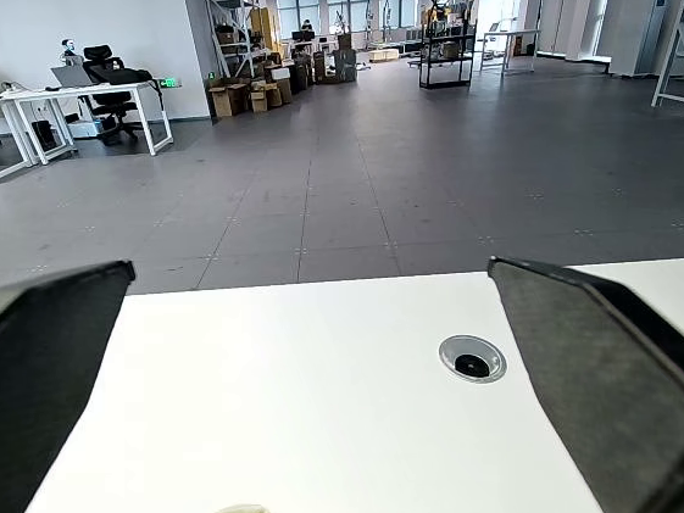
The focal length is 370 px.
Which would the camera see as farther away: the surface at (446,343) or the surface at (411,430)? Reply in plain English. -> The surface at (446,343) is the more distant one.
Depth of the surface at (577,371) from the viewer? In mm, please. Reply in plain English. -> Somewhere near 66 millimeters.
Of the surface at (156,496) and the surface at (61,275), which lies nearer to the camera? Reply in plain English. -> The surface at (61,275).
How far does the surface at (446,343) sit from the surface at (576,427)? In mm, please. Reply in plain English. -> That's roughly 376 millimeters.
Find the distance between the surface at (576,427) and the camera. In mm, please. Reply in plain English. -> Approximately 66 millimeters.
